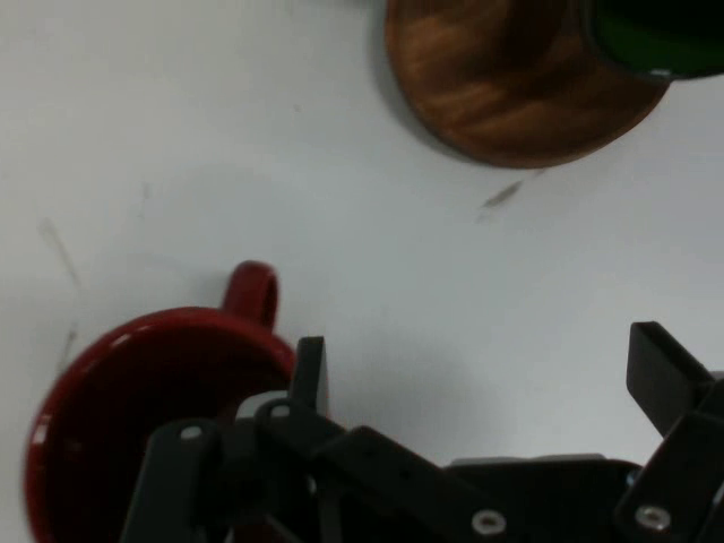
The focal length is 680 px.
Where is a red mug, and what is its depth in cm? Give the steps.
Position in the image: (125, 420)
Endpoints: (27, 513), (278, 283)
Apparent size = sqrt((278 - 27)^2 + (513 - 283)^2) = 340 px
True size: about 12.5 cm
Depth = focal length * true size / apparent size = 680 * 12.5 / 340 = 25.0 cm
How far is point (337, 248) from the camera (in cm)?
33.1
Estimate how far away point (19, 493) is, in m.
0.304
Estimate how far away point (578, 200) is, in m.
0.338
